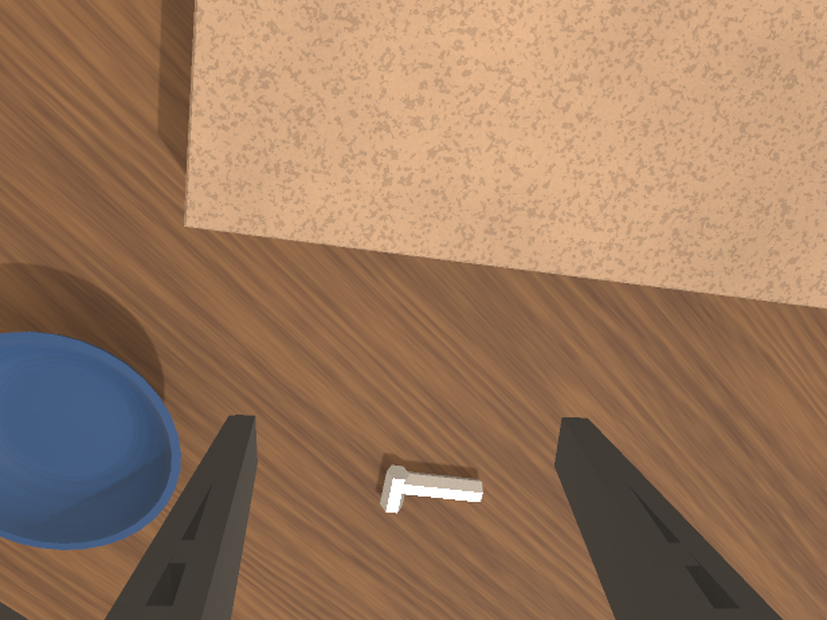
1. What distance is the bowl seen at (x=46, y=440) from the camera at?
21.9 cm
2. how far in front of the tool tip is the hex key, along the approach
10.1 cm
3. Move the jaws to point at the hex key: how far each way?
1.9 cm to the right; 9.8 cm down
